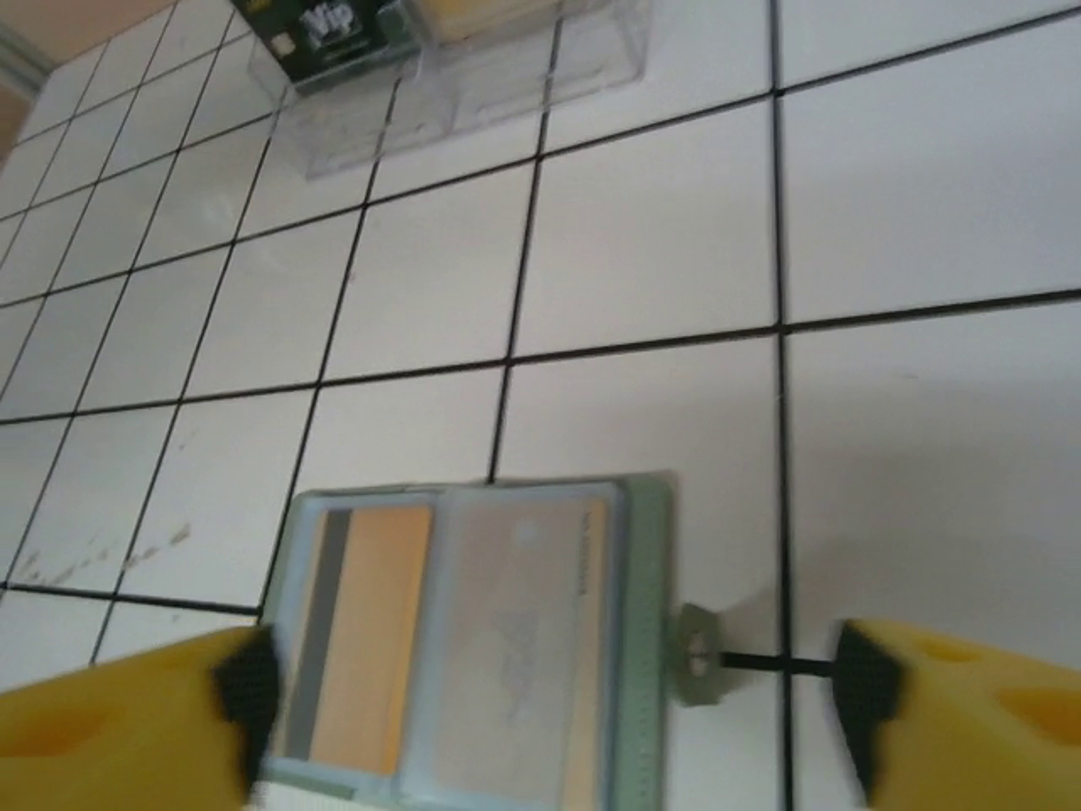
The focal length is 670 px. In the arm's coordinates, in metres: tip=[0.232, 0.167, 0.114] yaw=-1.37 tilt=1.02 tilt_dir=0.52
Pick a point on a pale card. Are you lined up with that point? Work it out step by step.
Pale card: at (516, 649)
Where the gripper would land if it went straight down: (696, 693)
Offset right in the image ≈ -0.062 m
Offset up in the image ≈ 0.017 m
Image right, in the arm's axes = (cos(yaw), sin(yaw)) = (cos(-1.37), sin(-1.37)) = (0.199, -0.980)
Image up, in the arm's axes = (-sin(yaw), cos(yaw)) = (0.980, 0.199)
Move = offset right × image right + offset up × image up = -0.062 × (0.199, -0.980) + 0.017 × (0.980, 0.199) = (0.004, 0.064) m
Target = tip + move = (0.232, 0.167) + (0.004, 0.064) = (0.236, 0.231) m
Length of the move = √(0.004² + 0.064²) = 0.064 m
Lined up (within 0.02 m)? 0.064 ≥ 0.02, so no
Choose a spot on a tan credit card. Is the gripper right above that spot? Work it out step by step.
Tan credit card: at (363, 642)
Where the gripper would land if it went straight down: (696, 693)
Offset right in the image ≈ -0.120 m
Offset up in the image ≈ 0.023 m
Image right, in the arm's axes = (cos(yaw), sin(yaw)) = (cos(-1.37), sin(-1.37)) = (0.199, -0.980)
Image up, in the arm's axes = (-sin(yaw), cos(yaw)) = (0.980, 0.199)
Move = offset right × image right + offset up × image up = -0.120 × (0.199, -0.980) + 0.023 × (0.980, 0.199) = (-0.001, 0.122) m
Target = tip + move = (0.232, 0.167) + (-0.001, 0.122) = (0.231, 0.289) m
Length of the move = √((-0.001)² + 0.122²) = 0.122 m
Lined up (within 0.02 m)? 0.122 ≥ 0.02, so no
